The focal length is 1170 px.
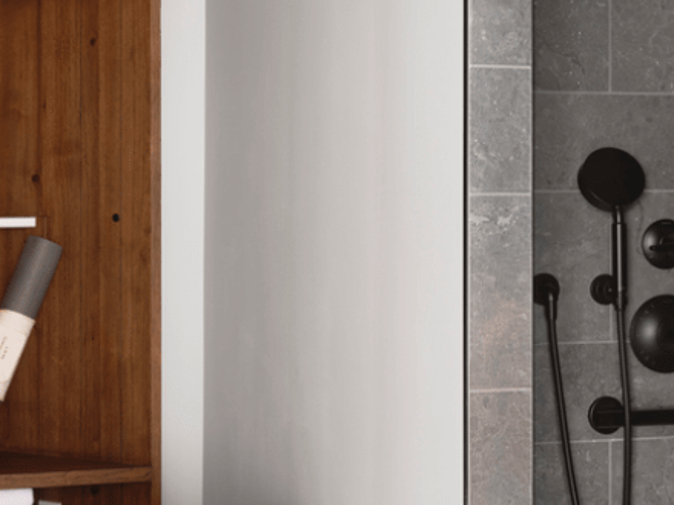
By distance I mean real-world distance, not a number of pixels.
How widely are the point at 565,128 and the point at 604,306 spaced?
1.20 feet

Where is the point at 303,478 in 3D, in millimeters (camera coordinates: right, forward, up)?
(-69, 2383, -461)

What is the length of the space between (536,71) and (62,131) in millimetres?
1318

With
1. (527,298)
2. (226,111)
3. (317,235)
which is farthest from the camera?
(226,111)

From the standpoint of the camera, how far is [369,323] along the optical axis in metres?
2.04

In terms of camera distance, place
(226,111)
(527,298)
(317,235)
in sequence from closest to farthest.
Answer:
(527,298) → (317,235) → (226,111)

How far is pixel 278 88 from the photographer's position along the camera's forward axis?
2.53 metres

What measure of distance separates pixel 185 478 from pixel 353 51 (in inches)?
58.7

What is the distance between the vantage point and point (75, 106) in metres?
3.05

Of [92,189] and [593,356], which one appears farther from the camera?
[92,189]

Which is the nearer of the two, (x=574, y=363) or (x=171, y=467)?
(x=574, y=363)

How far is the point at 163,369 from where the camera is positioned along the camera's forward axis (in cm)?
312

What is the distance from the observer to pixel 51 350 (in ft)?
10.2

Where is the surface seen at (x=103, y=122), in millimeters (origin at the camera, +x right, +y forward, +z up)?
(-602, 3012, 336)

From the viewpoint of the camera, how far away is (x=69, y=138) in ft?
10.0

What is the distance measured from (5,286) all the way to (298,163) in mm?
1127

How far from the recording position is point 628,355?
7.89ft

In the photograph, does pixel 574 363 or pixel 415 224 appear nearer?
pixel 415 224

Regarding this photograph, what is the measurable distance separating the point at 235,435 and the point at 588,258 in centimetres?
99

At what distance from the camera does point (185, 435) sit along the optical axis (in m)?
3.15

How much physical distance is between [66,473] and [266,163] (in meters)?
0.93

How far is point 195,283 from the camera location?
3153mm

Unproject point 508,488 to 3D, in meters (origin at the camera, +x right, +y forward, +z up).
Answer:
(0.26, 1.76, -0.35)
